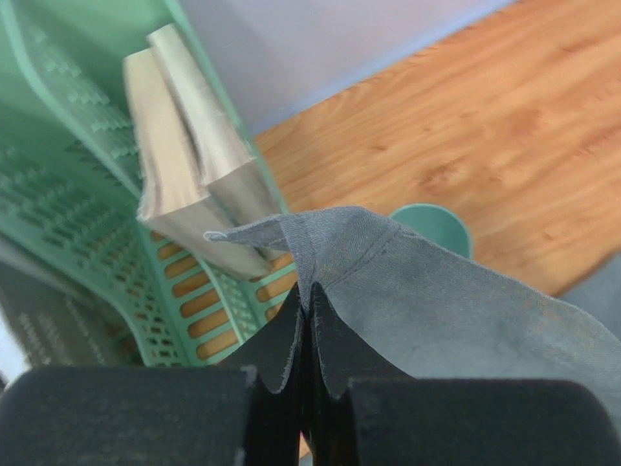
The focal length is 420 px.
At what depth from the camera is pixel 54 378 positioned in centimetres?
3.3

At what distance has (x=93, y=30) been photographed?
0.940 ft

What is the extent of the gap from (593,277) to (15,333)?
449mm

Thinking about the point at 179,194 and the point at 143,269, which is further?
the point at 143,269

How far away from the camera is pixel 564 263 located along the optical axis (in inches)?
16.03

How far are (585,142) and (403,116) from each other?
0.627 ft

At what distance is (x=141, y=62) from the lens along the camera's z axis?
0.295m

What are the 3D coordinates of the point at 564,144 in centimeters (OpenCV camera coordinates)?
(27.0, -9.4, 44.3)

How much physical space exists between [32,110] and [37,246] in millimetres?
113

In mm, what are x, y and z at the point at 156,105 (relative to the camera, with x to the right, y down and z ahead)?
(-104, -86, 281)

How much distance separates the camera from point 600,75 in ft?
1.509

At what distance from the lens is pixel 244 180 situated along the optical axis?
0.896 feet

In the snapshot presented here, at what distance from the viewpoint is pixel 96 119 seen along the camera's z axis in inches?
10.63

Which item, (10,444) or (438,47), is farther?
(438,47)

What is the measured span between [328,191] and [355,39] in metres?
0.167

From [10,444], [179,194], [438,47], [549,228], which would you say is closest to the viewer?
[10,444]

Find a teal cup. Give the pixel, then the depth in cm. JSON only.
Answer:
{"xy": [440, 222], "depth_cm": 39.0}

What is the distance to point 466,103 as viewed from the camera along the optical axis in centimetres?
47.3
